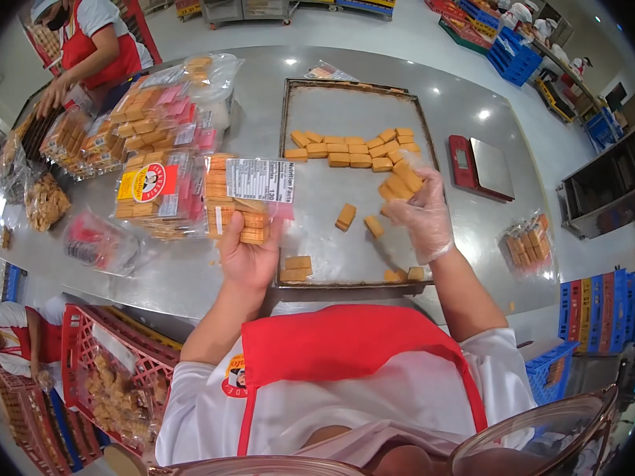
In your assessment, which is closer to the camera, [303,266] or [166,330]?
[303,266]

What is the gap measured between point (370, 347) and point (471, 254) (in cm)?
41.1

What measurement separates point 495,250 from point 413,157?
14.93 inches

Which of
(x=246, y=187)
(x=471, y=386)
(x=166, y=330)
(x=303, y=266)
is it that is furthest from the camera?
(x=166, y=330)

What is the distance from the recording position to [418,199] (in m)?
0.301

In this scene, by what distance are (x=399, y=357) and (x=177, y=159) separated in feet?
1.322

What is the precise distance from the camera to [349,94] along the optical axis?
19.12 inches

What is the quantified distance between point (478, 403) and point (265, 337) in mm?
235

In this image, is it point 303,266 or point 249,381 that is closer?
point 249,381

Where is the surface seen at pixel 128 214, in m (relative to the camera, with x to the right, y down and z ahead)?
(-0.278, -0.036, 0.278)

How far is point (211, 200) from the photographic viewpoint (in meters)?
0.273

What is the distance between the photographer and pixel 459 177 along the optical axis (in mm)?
480

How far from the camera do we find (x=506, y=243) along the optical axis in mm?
466

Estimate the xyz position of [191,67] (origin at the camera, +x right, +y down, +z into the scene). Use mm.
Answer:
(-237, -327, 331)

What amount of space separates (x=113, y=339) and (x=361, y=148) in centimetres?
115.2

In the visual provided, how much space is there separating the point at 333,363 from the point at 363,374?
0.104ft

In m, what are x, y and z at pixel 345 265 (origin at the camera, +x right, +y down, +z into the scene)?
(0.045, 0.043, 0.385)

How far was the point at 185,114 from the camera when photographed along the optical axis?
0.998 feet

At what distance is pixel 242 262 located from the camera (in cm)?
29.2

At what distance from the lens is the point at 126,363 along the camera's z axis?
70.0cm

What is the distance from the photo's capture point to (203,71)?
342 millimetres

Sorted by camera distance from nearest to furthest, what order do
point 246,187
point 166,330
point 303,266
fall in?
point 246,187 → point 303,266 → point 166,330

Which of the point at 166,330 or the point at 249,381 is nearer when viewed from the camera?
the point at 249,381
